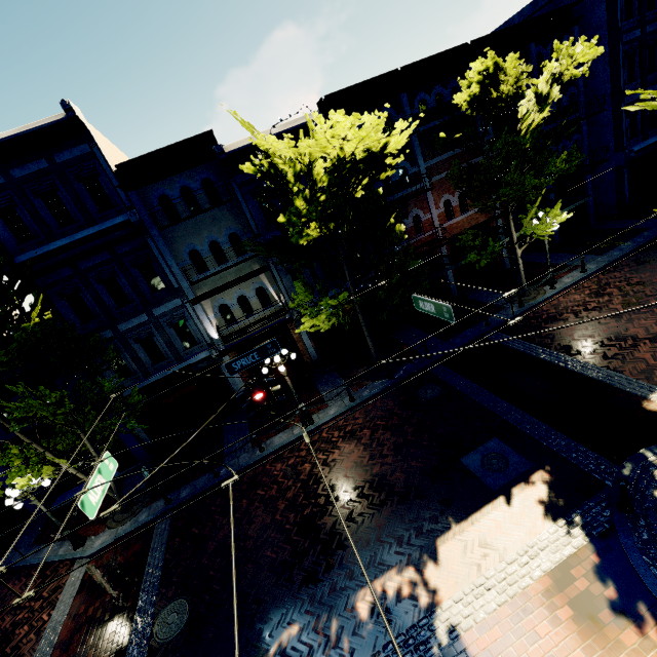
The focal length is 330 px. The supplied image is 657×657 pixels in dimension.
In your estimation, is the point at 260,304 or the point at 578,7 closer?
the point at 260,304

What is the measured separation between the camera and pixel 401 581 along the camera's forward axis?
7.55 m

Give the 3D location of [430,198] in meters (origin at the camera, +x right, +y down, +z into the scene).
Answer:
(5.48, -6.97, 17.62)

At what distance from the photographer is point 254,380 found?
296 inches

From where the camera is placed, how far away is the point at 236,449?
43.5 feet

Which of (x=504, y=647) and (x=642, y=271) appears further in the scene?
(x=642, y=271)

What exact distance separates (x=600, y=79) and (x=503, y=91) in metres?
11.4

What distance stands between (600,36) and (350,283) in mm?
20576

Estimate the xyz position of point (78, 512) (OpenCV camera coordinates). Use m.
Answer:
(-11.19, 8.25, 14.70)

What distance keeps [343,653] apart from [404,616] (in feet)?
4.80

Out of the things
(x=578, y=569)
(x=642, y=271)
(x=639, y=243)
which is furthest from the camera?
(x=639, y=243)

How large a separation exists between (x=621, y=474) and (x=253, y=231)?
594 inches

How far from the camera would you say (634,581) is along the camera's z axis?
240 inches

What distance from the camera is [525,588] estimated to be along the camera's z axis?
6598mm

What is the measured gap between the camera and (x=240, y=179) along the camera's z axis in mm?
14586

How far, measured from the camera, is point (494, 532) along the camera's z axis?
7.73 m

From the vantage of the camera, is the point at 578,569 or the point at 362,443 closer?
the point at 578,569

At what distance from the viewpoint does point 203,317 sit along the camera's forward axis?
51.7ft

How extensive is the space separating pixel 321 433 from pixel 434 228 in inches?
484

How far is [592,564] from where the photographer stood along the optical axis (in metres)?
6.54

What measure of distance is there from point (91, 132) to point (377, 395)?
15531 millimetres

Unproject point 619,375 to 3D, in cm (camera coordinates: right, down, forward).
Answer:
(912, 146, 1030)

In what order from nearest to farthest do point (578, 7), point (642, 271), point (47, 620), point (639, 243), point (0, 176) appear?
1. point (47, 620)
2. point (0, 176)
3. point (642, 271)
4. point (639, 243)
5. point (578, 7)
